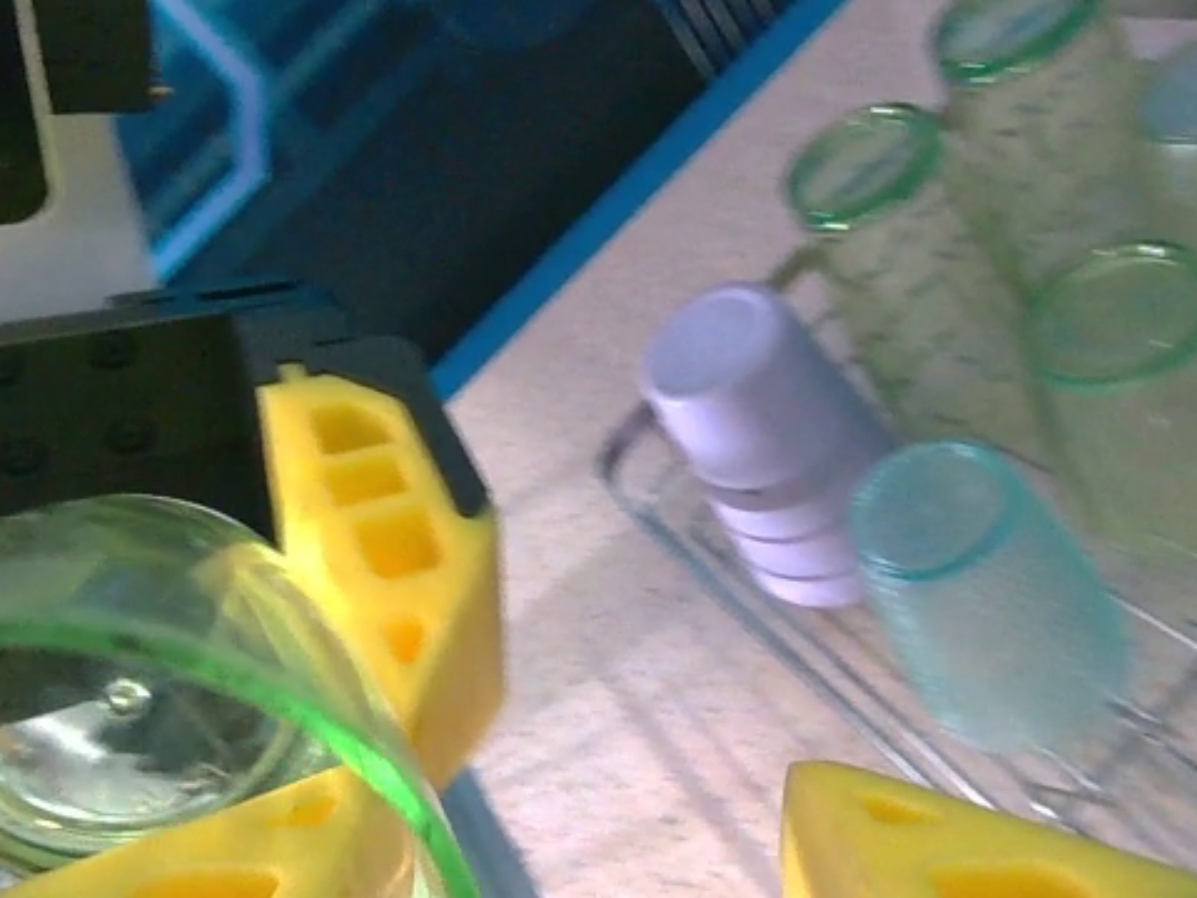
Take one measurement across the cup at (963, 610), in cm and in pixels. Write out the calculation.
Real size: about 6.7 cm
Edge pixels: (897, 655), (1072, 539)
Size in the image = sqrt((1072 - 897)^2 + (655 - 539)^2) = 210 px
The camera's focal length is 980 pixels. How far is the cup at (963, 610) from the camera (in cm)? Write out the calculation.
Distance from the camera = focal length * real size / size in the image = 980 * 6.7 / 210 = 31.3 cm
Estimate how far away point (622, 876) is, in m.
0.432
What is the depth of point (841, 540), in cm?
38.6
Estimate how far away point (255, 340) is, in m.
0.155
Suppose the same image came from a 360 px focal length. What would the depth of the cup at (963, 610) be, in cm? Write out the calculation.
Distance from the camera = focal length * real size / size in the image = 360 * 6.7 / 210 = 11.5 cm
